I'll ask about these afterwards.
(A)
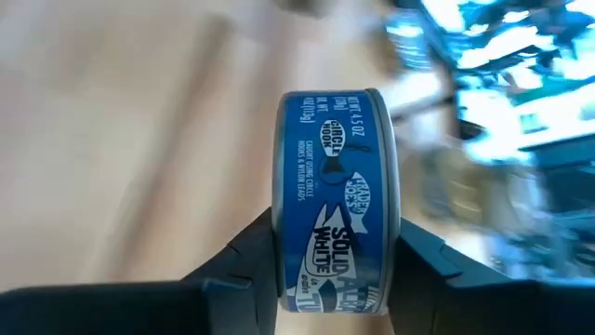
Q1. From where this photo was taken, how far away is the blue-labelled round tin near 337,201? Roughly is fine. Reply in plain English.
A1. I'd estimate 3in.

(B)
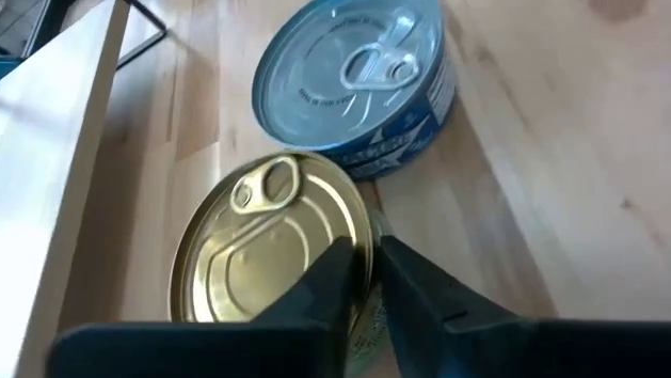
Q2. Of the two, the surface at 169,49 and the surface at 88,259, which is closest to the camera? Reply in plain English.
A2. The surface at 88,259, by the look of it.

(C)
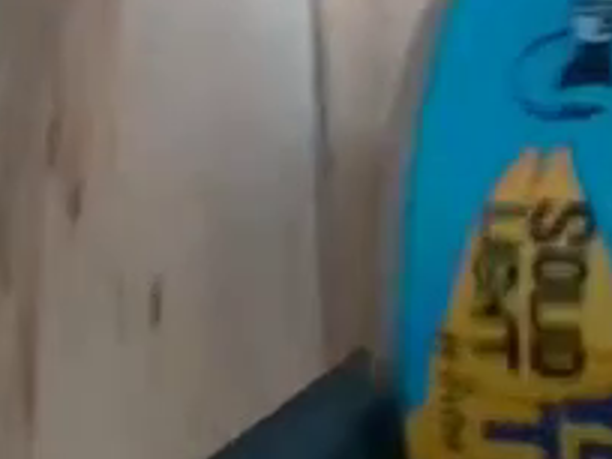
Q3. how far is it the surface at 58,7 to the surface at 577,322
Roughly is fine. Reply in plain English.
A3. Approximately 3in.

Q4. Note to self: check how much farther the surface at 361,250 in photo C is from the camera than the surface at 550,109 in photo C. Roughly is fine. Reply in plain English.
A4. Roughly 2in farther from the camera.

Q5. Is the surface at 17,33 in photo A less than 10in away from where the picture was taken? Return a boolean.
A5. True

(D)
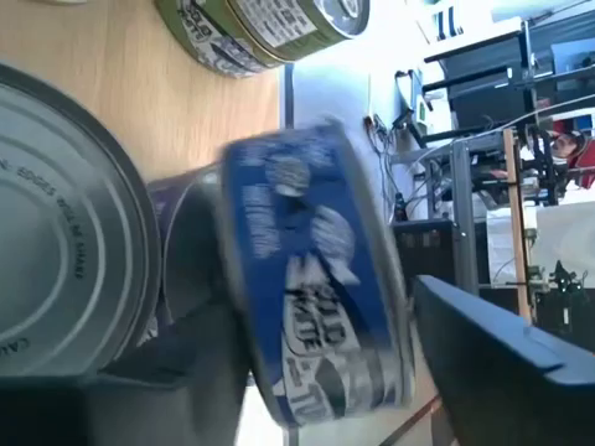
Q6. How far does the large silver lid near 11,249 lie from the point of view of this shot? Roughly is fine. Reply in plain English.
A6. Close to 3in.

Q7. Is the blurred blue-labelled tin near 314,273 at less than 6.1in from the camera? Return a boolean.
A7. True

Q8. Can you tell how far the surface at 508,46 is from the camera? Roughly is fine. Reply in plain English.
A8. It's roughly 124in from the lens.

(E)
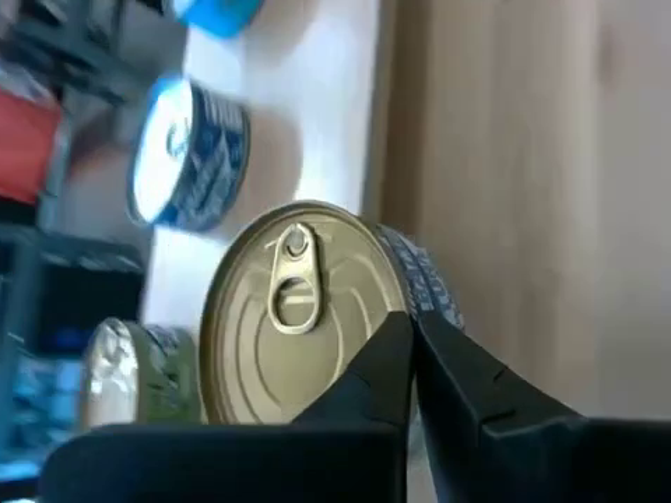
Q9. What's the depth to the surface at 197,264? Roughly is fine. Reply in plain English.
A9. Approximately 11in.

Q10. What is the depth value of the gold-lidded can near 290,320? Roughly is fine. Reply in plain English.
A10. The gold-lidded can near 290,320 sits about 5in away.

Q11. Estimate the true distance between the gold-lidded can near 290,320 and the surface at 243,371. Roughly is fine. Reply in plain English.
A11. Roughly 1in in a straight line.

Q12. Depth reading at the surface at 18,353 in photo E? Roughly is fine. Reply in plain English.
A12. Its depth is about 99in.

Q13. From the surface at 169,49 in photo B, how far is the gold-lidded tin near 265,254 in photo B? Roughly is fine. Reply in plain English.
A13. 8in or so.

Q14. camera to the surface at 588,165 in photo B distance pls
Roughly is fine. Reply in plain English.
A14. 4in.

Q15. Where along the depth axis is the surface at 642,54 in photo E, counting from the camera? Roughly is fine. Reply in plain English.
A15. 6in from the camera.

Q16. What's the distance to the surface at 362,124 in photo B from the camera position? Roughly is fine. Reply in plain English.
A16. That's 4in.

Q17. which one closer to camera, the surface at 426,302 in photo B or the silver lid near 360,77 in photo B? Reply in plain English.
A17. Pretty sure it's the surface at 426,302 in photo B.

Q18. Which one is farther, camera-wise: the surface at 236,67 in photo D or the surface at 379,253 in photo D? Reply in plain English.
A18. The surface at 236,67 in photo D is more distant.

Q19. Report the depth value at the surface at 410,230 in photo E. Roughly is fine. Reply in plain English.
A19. Somewhere near 8in.

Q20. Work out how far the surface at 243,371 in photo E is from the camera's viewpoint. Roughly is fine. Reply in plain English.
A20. Around 6in.

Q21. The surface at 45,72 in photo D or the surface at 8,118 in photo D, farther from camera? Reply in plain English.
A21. The surface at 45,72 in photo D is farther.

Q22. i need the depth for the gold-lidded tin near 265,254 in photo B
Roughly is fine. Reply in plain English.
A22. It's 5in away.

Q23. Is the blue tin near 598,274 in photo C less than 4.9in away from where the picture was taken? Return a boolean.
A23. True

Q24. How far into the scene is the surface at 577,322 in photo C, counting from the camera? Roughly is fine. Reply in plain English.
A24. 3in or so.

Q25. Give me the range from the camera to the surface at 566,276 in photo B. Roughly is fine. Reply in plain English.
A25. I'd say 4in.

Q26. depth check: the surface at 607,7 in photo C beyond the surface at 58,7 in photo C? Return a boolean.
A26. False

